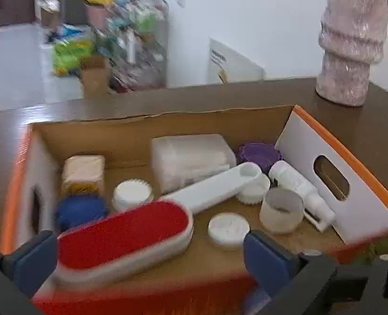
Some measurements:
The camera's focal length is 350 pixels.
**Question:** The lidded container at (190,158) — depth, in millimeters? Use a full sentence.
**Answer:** The range from the camera to the lidded container at (190,158) is 373 mm.

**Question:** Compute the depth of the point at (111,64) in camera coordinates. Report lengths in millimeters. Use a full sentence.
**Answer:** Judging by eye, the point at (111,64) is 2261 mm from the camera.

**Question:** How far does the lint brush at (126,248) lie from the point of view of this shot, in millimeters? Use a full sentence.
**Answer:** From the viewpoint of this photo, the lint brush at (126,248) is 278 mm away.

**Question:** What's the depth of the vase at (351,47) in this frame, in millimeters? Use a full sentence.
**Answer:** The vase at (351,47) is at a depth of 575 mm.

